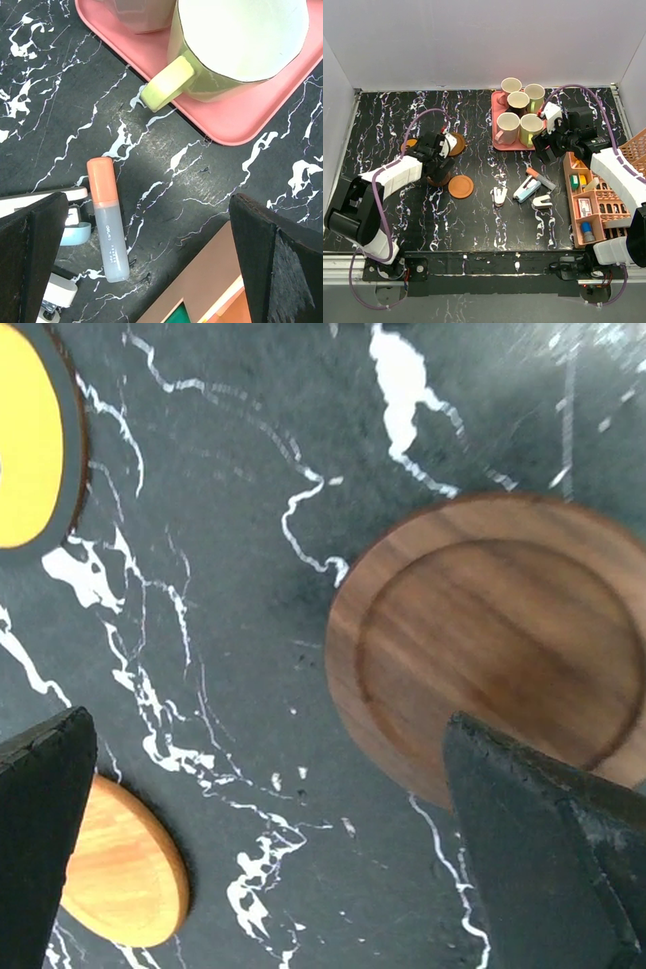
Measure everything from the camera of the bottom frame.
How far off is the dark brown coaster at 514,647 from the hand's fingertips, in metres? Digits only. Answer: 0.065
